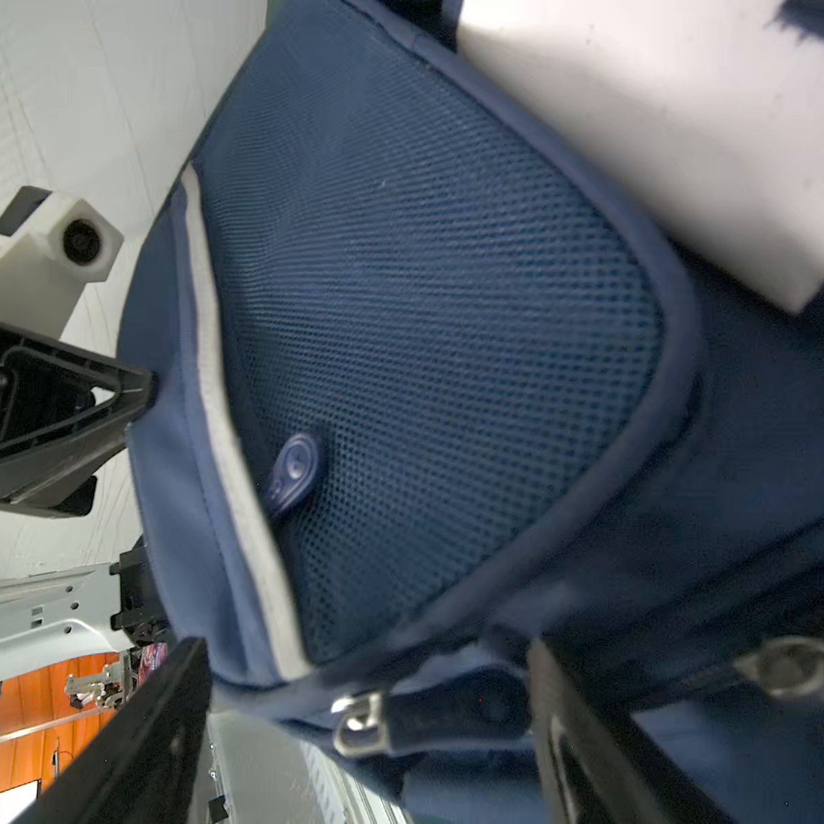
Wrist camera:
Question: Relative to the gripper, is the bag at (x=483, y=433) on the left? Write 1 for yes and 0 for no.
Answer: 0

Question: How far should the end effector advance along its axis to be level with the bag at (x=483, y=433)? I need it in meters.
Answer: 0.014

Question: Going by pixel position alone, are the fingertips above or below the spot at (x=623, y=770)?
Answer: above

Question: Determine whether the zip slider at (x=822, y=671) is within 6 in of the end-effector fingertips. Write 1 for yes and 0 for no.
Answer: 1

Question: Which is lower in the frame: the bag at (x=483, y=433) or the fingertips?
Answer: the fingertips

